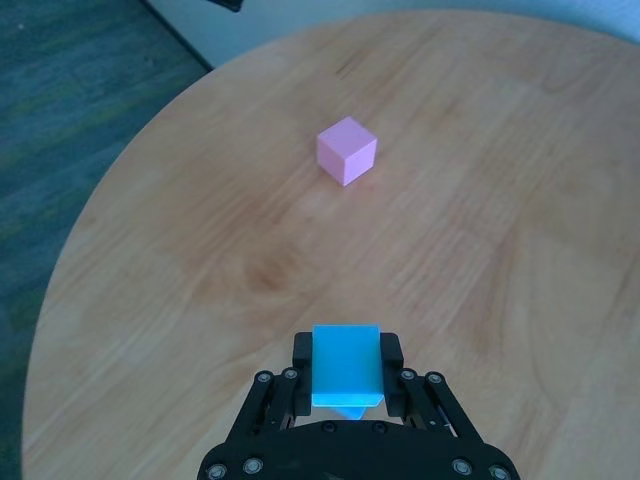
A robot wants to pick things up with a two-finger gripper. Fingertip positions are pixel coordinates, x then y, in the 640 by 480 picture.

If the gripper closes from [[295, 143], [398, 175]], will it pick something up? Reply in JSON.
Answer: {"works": true}

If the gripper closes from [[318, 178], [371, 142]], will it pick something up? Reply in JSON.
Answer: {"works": true}

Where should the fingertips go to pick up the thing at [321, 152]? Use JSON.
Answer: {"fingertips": [[320, 126], [372, 198]]}

